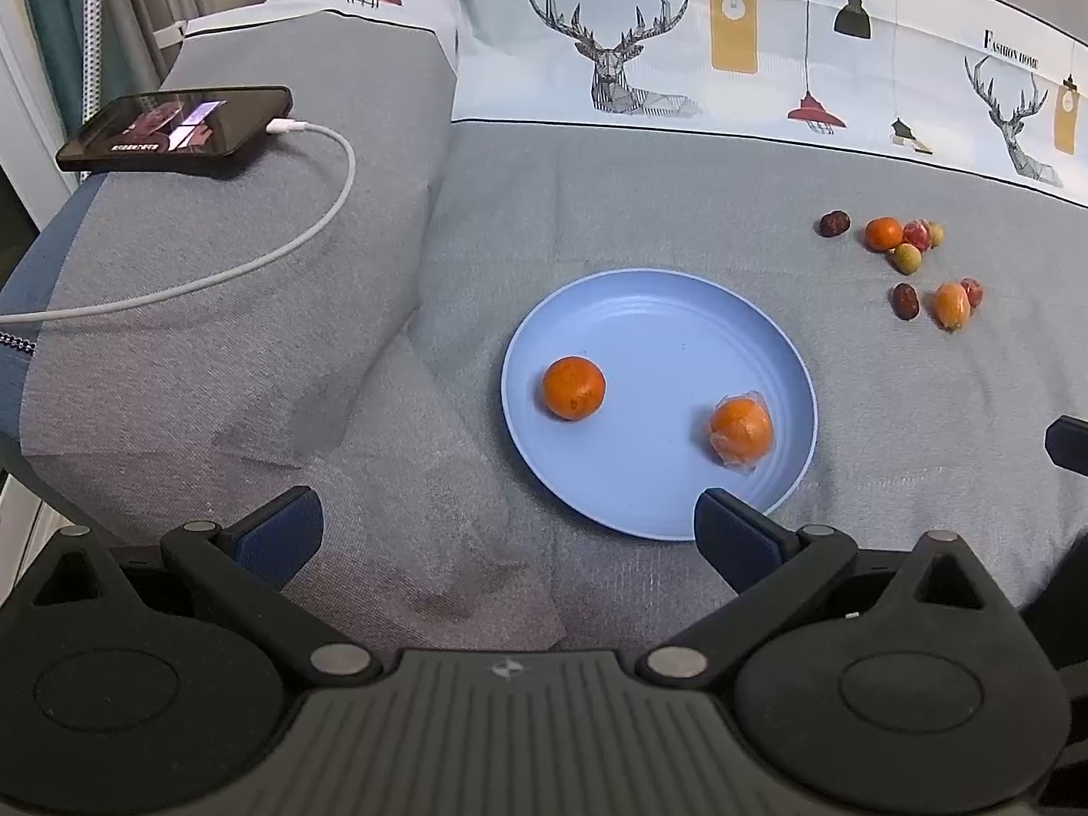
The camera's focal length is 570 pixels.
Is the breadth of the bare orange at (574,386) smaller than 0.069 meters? Yes
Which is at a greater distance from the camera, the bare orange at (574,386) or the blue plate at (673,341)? The blue plate
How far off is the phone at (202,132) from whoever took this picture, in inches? 10.7 inches
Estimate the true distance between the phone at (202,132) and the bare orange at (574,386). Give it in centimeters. 26.3 centimeters
